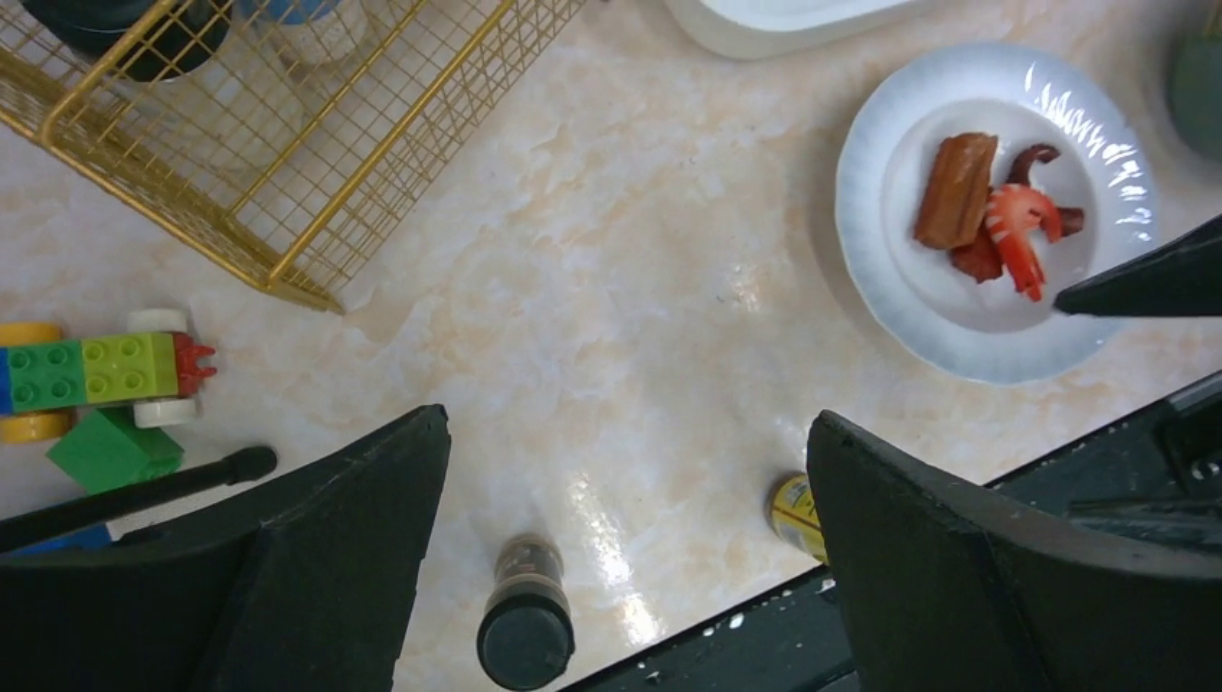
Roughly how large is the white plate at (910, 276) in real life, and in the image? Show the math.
Real size ≈ 20.9 cm
Edges: (906, 64), (1087, 359)
Size in the image = √((1087 - 906)² + (359 - 64)²) = 346 px
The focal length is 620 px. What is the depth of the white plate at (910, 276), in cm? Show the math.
Depth = focal length × real size / size in the image = 620 × 20.9 / 346 = 37.5 cm
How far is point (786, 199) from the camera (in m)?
0.397
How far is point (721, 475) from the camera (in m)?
0.383
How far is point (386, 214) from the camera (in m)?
0.365
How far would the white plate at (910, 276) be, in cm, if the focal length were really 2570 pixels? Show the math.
Depth = focal length × real size / size in the image = 2570 × 20.9 / 346 = 155.2 cm
